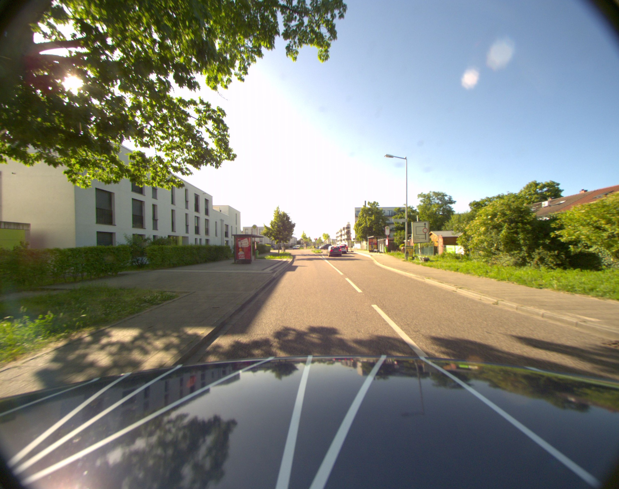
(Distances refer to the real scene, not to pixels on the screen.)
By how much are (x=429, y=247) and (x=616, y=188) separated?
2686cm

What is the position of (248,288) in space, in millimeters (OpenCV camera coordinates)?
(-2318, 1543, 8147)

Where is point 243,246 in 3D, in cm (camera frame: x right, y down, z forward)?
(-527, -4, 1697)

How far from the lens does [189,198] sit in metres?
26.0

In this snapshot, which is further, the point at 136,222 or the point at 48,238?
the point at 136,222

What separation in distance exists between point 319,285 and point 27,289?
10881mm

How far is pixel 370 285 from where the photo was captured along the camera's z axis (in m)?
8.56

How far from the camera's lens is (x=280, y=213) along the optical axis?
30880mm

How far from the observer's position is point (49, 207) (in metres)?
12.7

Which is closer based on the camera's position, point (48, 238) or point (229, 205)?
point (48, 238)

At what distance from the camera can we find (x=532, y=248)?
32.7 ft

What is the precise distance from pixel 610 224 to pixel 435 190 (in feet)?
156

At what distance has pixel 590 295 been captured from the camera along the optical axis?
18.9 ft

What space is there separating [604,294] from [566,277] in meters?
2.71

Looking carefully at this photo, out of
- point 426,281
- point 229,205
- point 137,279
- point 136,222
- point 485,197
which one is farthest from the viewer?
point 485,197

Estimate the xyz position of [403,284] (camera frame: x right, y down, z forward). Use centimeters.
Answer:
(381, 154, 890)

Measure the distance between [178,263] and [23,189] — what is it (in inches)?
362

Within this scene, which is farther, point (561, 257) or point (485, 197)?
point (485, 197)

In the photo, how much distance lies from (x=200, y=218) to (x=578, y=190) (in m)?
53.7

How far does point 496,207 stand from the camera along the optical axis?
11850 mm

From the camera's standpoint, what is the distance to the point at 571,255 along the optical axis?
904cm

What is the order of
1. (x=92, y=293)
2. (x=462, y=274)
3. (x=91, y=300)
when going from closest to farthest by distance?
1. (x=91, y=300)
2. (x=92, y=293)
3. (x=462, y=274)

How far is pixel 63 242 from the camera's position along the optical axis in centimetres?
1277
